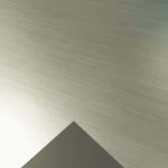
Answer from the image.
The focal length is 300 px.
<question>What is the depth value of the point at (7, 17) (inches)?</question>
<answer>11.3</answer>
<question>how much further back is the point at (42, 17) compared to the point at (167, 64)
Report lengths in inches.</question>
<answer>2.5</answer>
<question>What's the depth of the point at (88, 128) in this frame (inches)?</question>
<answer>7.7</answer>
